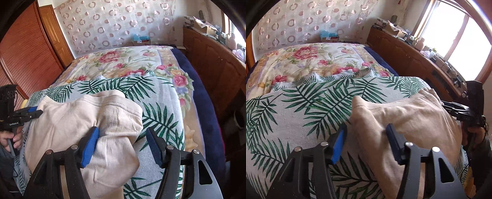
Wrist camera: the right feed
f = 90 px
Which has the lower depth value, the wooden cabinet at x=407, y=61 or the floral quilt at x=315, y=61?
floral quilt

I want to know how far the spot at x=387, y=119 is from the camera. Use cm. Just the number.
13.0

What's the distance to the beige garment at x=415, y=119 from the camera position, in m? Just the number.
0.134

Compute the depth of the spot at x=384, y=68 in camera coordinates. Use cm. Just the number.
83.6

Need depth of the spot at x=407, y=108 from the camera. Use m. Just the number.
0.149

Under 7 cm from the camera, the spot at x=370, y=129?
No.

